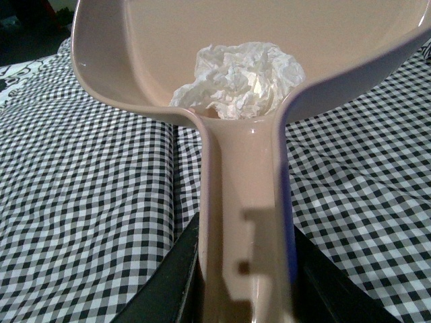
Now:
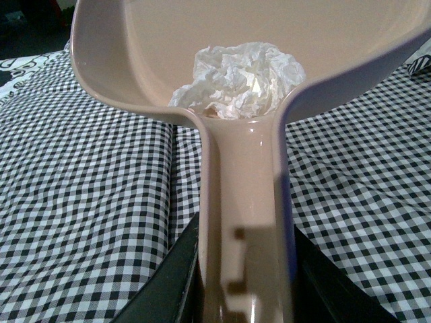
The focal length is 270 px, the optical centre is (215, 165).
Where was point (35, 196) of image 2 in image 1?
[30, 215]
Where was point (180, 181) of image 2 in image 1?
[183, 189]
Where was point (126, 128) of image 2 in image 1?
[123, 135]
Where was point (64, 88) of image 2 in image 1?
[58, 95]
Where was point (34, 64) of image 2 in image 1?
[29, 70]
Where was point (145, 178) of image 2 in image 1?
[145, 190]
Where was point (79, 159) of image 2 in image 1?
[76, 171]
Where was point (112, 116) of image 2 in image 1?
[109, 123]
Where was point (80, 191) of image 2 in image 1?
[78, 207]
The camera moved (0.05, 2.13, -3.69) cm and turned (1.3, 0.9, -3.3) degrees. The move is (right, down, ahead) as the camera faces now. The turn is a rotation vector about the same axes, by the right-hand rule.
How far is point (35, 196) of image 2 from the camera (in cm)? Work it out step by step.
Match in image 1: (30, 215)
Lens distortion: small
Without the rotation = (30, 215) rotated by (-1.3, -0.9, 3.3) degrees = (20, 211)
Disparity in x = 20 - 35 = -15 px
Pixels from centre = 20 - 215 = -195 px
Depth = (focal length * move right - pixels from centre * move ahead) / disparity = (270 * 0.05 - (-195) * (-3.69)) / (-15) = (13.5 - 719.55) / (-15) = -706.05 / (-15) = 47.1 cm
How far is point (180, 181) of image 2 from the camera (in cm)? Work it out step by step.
Match in image 1: (183, 189)
Lens distortion: small
Without the rotation = (183, 189) rotated by (-1.3, -0.9, 3.3) degrees = (177, 193)
Disparity in y = 193 - 181 = 12 px
Pixels from centre = 193 - 165 = 28 px
Depth = (focal length * move down - pixels from centre * move ahead) / disparity = (270 * 2.13 - 28 * (-3.69)) / 12 = (575.1 - (-103.32)) / 12 = 678.42 / 12 = 56.5 cm
